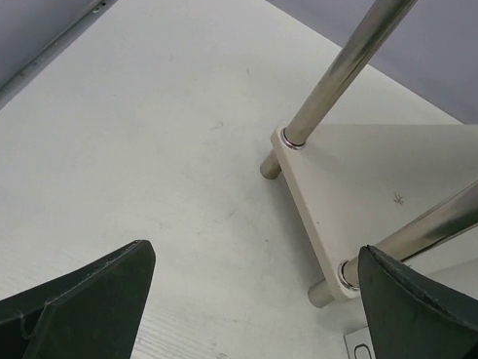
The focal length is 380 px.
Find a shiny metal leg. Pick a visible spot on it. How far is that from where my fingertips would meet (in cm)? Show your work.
Where the fingertips would meet: at (254, 252), depth ~ 14.9 cm
Shiny metal leg: at (331, 84), depth ~ 33.8 cm
Forward = object depth - fingertip depth = 33.8 - 14.9 = 18.9 cm
Right of the fingertips ~ 6.1 cm
Down from the fingertips ~ -12.7 cm
Total distance = sqrt(forward**2 + right**2 + down**2) = sqrt(18.9**2 + 6.1**2 + (-12.7)**2) = 23.6 cm
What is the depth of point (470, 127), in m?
0.593
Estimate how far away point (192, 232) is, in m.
0.386
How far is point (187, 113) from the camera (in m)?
0.455
